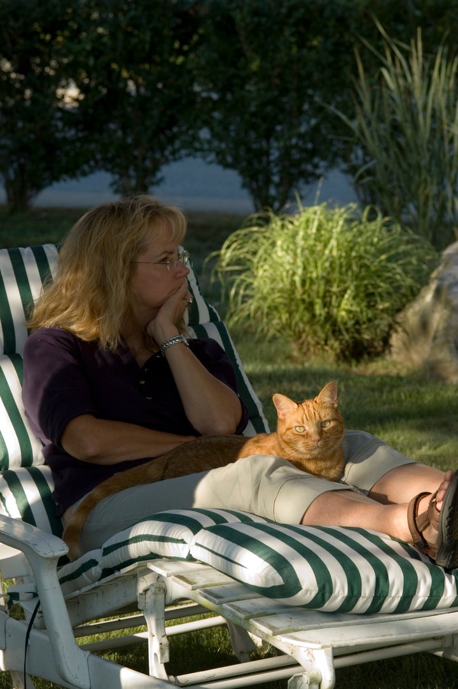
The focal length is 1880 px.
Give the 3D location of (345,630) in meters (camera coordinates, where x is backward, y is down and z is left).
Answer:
(-3.88, 0.59, -0.24)

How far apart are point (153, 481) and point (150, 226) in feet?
2.95

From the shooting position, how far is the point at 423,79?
58.5 ft

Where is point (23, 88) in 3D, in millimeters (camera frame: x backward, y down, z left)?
(-21312, -2911, 2337)

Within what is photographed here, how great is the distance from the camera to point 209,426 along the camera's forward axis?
224 inches

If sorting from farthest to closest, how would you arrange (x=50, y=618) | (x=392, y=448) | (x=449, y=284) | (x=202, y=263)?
(x=202, y=263) → (x=449, y=284) → (x=392, y=448) → (x=50, y=618)

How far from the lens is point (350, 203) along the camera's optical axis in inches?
570

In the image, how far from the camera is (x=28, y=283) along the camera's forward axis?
6.51 metres

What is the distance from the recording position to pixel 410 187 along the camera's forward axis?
15000 mm

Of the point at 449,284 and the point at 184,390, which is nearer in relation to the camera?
the point at 184,390

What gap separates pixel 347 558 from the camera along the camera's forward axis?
411 cm

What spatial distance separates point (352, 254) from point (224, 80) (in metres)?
7.21

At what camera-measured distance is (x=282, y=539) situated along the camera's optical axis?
4.16 metres

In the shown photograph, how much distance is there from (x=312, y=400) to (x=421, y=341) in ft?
26.0

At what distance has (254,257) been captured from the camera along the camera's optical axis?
1421 cm

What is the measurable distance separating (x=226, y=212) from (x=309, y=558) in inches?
919

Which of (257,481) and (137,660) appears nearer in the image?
(257,481)

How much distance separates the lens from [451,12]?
19297 mm

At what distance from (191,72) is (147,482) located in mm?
15625

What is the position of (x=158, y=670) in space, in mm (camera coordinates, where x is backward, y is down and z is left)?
(-4402, 764, 166)

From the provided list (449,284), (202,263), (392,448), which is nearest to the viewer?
(392,448)

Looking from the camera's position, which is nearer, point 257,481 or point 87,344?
point 257,481

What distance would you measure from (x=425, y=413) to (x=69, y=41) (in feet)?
35.2
